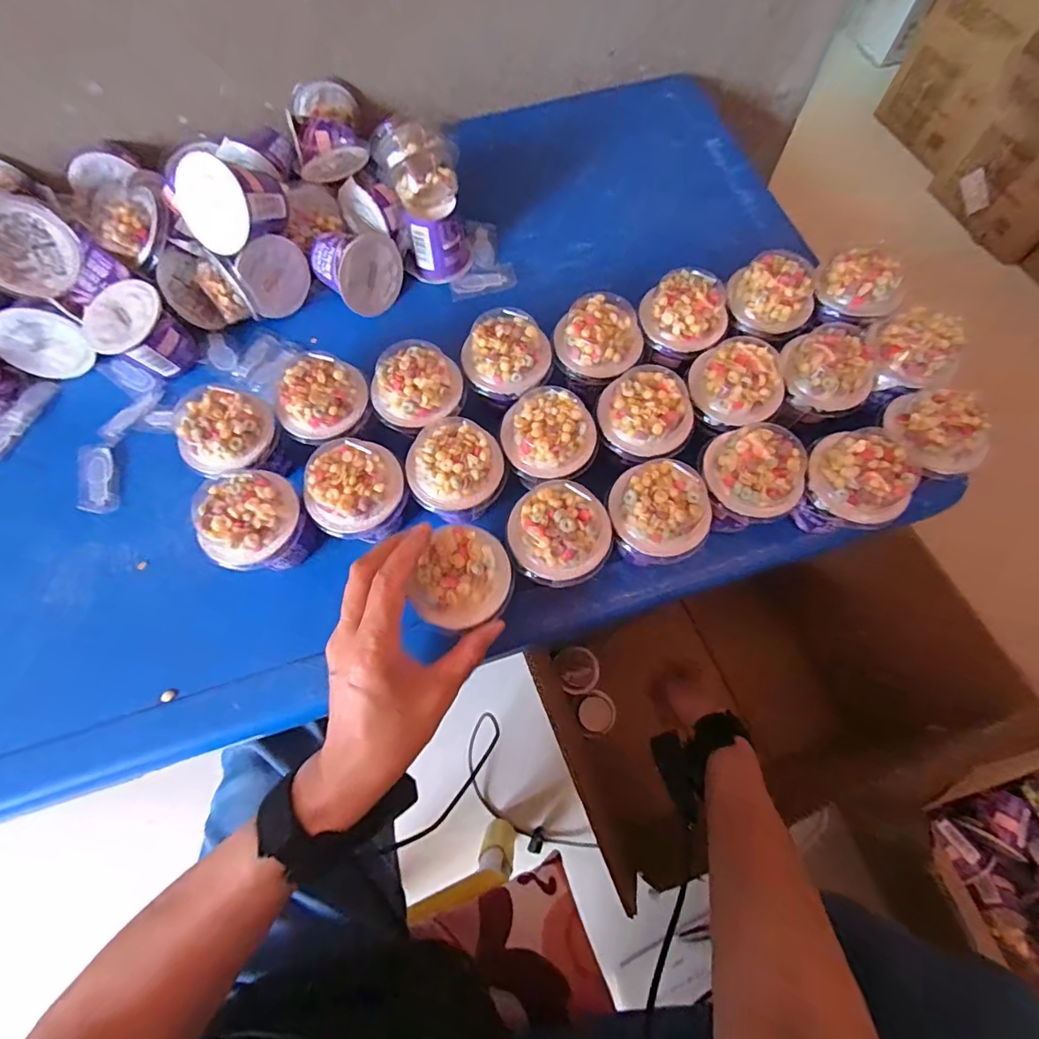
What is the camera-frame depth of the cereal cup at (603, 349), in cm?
41.1
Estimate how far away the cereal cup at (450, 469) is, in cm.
38.2
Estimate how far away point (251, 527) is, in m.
0.343
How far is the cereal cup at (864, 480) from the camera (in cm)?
37.3
